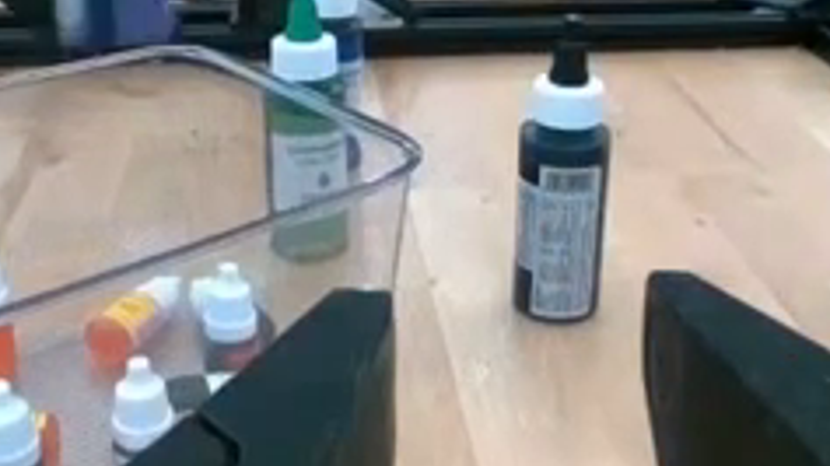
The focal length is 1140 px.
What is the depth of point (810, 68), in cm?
73.5
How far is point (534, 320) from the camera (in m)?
0.445
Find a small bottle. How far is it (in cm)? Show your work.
Position in the image: (565, 131)
Endpoints: (556, 321), (570, 20)
Apparent span = sqrt((570 - 556)^2 + (321 - 20)^2) = 301 px
Actual span ≈ 11.5 cm
Depth = focal length * actual span / apparent span = 1140 * 11.5 / 301 = 43.6 cm
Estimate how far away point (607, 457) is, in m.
0.369
